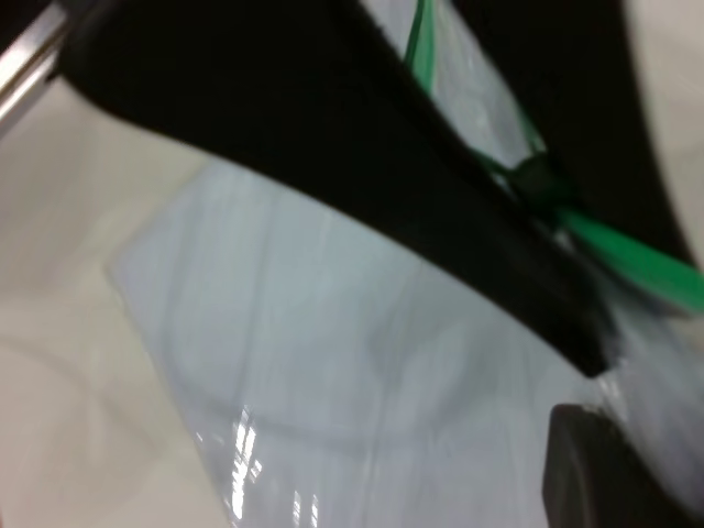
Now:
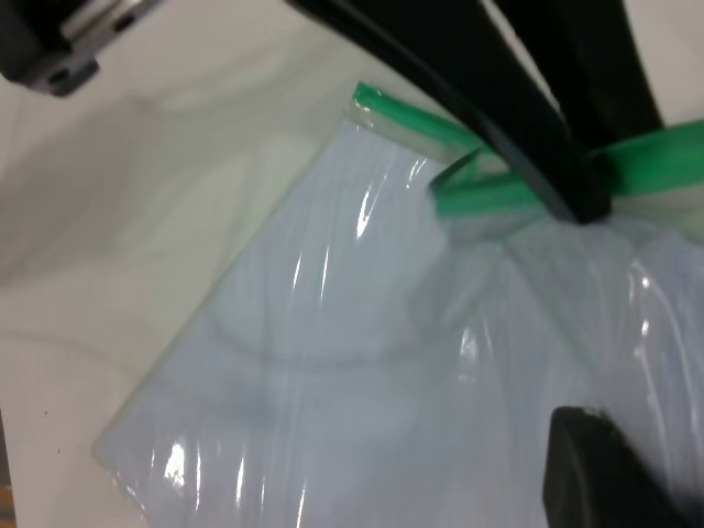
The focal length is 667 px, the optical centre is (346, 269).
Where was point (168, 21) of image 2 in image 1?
out of view
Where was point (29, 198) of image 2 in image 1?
out of view
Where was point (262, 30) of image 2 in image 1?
out of view
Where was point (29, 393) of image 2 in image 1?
out of view
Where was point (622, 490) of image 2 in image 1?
on the gripper
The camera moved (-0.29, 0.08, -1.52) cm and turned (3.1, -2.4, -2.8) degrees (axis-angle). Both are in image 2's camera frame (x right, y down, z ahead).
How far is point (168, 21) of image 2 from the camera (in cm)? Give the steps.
Match in image 1: out of view, so can't triangulate
Depth by eye ≈ 46.4 cm
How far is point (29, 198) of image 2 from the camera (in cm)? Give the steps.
Match in image 1: out of view, so can't triangulate
Depth by eye ≈ 46.6 cm
